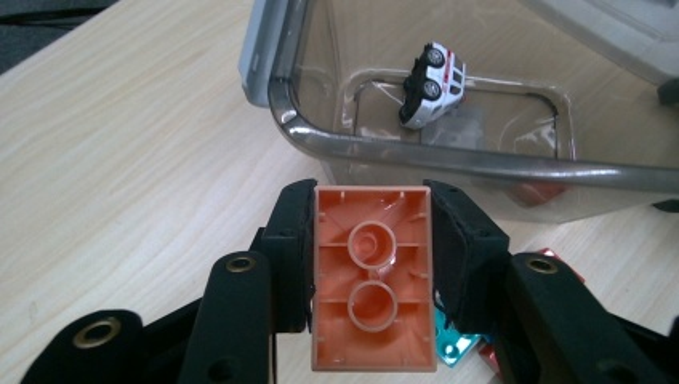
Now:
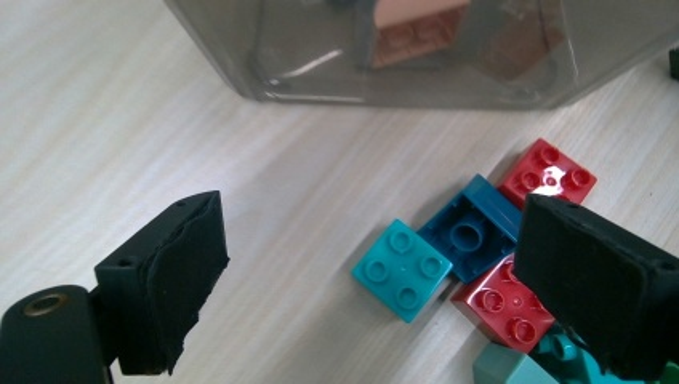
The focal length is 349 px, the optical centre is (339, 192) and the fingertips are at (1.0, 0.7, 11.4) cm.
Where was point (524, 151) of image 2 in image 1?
[537, 250]
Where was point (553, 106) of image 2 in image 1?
[559, 221]
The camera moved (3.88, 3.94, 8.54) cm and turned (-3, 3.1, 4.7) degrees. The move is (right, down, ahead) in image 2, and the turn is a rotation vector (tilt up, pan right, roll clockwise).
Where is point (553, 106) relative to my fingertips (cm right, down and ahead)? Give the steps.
Match in image 1: (559, 221)
Lens distortion: small
Corrected for the turn = (559, 221) rotated by (3, -3.1, -4.7) degrees = (534, 185)
Parallax in y = 185 - 106 = 79 px
Pixels from centre = 185 - 192 = -7 px
Depth = (focal length × move down - pixels from centre × move ahead) / parallax = (349 × 3.94 - (-7) × 8.54) / 79 = (1375.06 - (-59.78)) / 79 = 1434.84 / 79 = 18.2 cm
Right of the camera = (x - centre x) × depth / focal length = (553 - 339) × 18.2 / 349 = 11.2 cm
Down from the camera = (y - centre y) × depth / focal length = (106 - 192) × 18.2 / 349 = -4.5 cm
From the fingertips = (right, down, depth) - fingertips = (11.2, -4.5, 18.2) - (1.0, 0.7, 11.4) = (10.2, -5.2, 6.8) cm
Is that point where the fingertips would close? no
